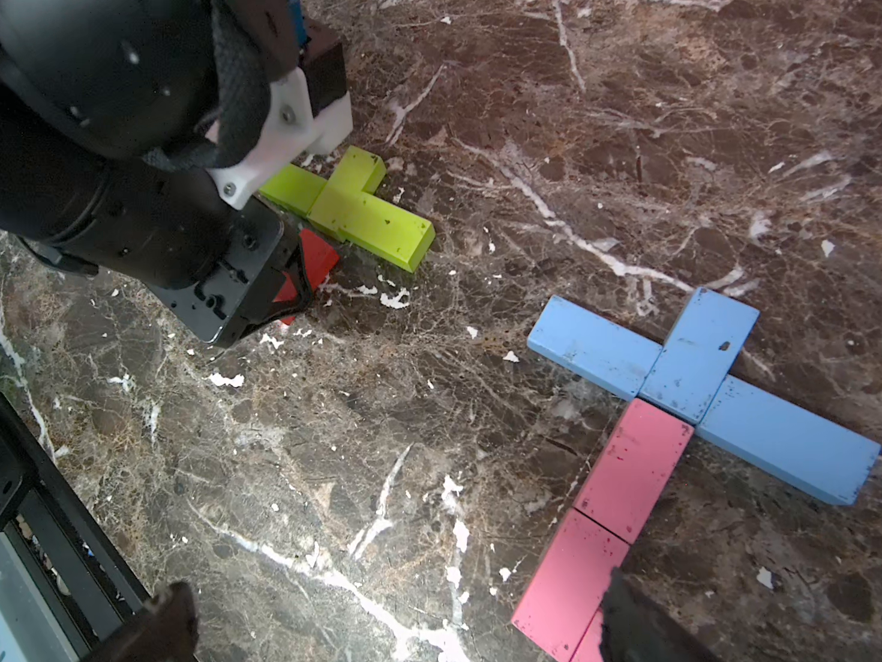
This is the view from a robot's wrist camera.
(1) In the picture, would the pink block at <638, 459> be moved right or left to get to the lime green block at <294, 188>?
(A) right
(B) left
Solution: (B)
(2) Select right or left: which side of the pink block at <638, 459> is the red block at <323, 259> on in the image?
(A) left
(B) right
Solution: (A)
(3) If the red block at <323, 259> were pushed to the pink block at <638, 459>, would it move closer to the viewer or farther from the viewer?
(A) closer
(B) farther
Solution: (A)
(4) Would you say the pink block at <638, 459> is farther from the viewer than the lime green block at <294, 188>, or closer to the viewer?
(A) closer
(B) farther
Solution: (A)
